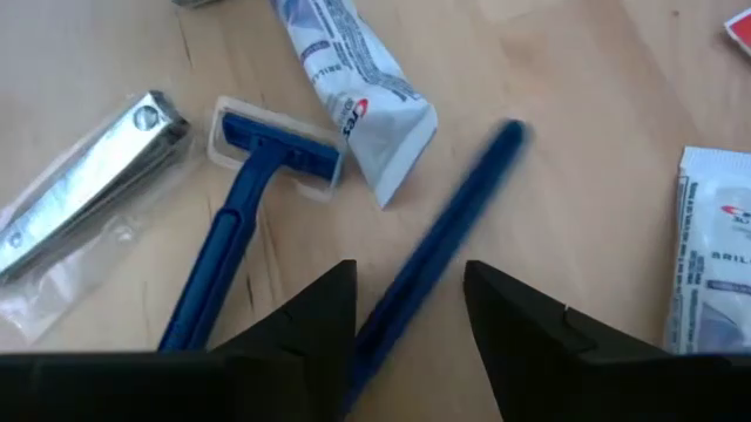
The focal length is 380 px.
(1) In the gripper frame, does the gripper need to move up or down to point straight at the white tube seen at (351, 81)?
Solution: up
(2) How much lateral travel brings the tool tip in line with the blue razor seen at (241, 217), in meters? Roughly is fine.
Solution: 0.05 m to the left
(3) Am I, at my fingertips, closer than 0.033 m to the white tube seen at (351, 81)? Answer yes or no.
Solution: no
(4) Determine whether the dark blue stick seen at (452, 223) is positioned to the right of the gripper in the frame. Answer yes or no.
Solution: yes
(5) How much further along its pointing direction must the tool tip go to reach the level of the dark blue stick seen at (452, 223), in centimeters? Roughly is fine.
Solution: 1 cm
